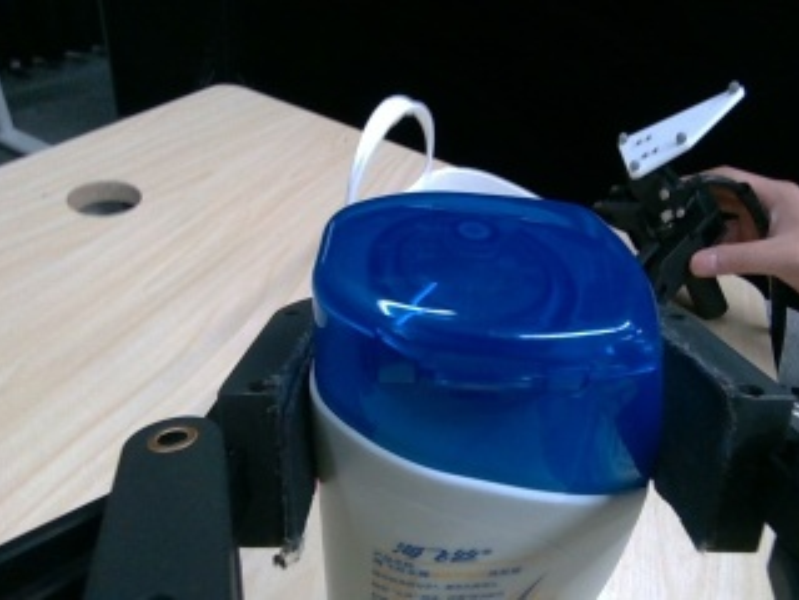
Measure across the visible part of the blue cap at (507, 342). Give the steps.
True size: about 4.7 cm
Opposite edges: (319, 326), (660, 355)
Size in the image = sqrt((660 - 319)^2 + (355 - 326)^2) = 342 px
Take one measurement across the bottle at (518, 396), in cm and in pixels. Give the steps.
True size: about 5.0 cm
Opposite edges: (313, 396), (660, 396)
Size in the image = 660 - 313 = 347 px
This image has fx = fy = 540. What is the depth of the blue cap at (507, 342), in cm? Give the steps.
Distance from the camera = focal length * true size / size in the image = 540 * 4.7 / 342 = 7.4 cm
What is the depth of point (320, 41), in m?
1.35
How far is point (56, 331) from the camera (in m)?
0.30
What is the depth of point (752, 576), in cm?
28.1
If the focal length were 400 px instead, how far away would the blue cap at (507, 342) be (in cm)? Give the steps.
Distance from the camera = focal length * true size / size in the image = 400 * 4.7 / 342 = 5.5 cm
